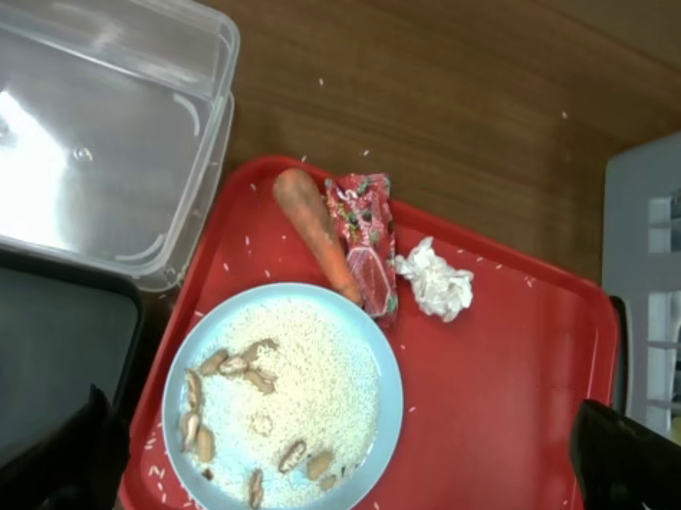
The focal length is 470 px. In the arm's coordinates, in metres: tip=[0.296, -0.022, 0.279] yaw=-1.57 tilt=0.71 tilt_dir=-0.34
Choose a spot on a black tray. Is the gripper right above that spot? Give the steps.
Black tray: pixel (13, 323)
Going straight down, the gripper lands at: (245, 376)
Offset right in the picture ≈ -0.161 m
Offset up in the picture ≈ 0.034 m
Picture right, in the arm's axes = (cos(yaw), sin(yaw)) = (cos(-1.57), sin(-1.57)) = (0.001, -1.000)
Picture up, in the arm's axes = (-sin(yaw), cos(yaw)) = (1.000, 0.001)
Move = offset right * picture right + offset up * picture up = -0.161 * (0.001, -1.000) + 0.034 * (1.000, 0.001) = (0.034, 0.161) m
Target = tip + move = (0.296, -0.022) + (0.034, 0.161) = (0.330, 0.139) m
Distance to move = sqrt(0.034^2 + 0.161^2) = 0.165 m
Lined up (within 0.02 m)? 0.165 >= 0.02, so no
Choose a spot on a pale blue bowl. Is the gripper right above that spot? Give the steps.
Pale blue bowl: pixel (206, 496)
Going straight down, the gripper lands at: (245, 376)
Offset right in the picture ≈ -0.023 m
Offset up in the picture ≈ -0.085 m
Picture right, in the arm's axes = (cos(yaw), sin(yaw)) = (cos(-1.57), sin(-1.57)) = (0.001, -1.000)
Picture up, in the arm's axes = (-sin(yaw), cos(yaw)) = (1.000, 0.001)
Move = offset right * picture right + offset up * picture up = -0.023 * (0.001, -1.000) + (-0.085) * (1.000, 0.001) = (-0.085, 0.023) m
Target = tip + move = (0.296, -0.022) + (-0.085, 0.023) = (0.211, 0.001) m
Distance to move = sqrt((-0.085)^2 + 0.023^2) = 0.088 m
Lined up (within 0.02 m)? 0.088 >= 0.02, so no
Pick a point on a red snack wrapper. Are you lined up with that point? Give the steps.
Red snack wrapper: pixel (355, 193)
Going straight down, the gripper lands at: (245, 376)
Offset right in the picture ≈ 0.083 m
Offset up in the picture ≈ 0.153 m
Picture right, in the arm's axes = (cos(yaw), sin(yaw)) = (cos(-1.57), sin(-1.57)) = (0.001, -1.000)
Picture up, in the arm's axes = (-sin(yaw), cos(yaw)) = (1.000, 0.001)
Move = offset right * picture right + offset up * picture up = 0.083 * (0.001, -1.000) + 0.153 * (1.000, 0.001) = (0.153, -0.083) m
Target = tip + move = (0.296, -0.022) + (0.153, -0.083) = (0.449, -0.105) m
Distance to move = sqrt(0.153^2 + (-0.083)^2) = 0.174 m
Lined up (within 0.02 m)? 0.174 >= 0.02, so no
